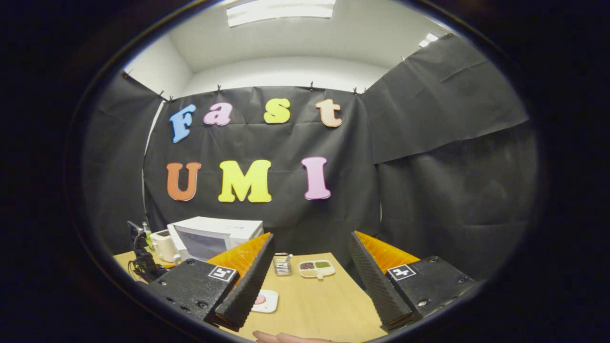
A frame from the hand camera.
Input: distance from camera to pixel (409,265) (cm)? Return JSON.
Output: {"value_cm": 6.6}
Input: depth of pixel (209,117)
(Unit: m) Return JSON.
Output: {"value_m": 0.924}
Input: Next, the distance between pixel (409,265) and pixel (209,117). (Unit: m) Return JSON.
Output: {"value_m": 1.288}
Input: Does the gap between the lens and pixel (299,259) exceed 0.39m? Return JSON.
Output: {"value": true}
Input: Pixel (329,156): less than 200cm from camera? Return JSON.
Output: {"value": true}
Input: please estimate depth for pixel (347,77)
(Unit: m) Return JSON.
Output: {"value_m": 1.415}
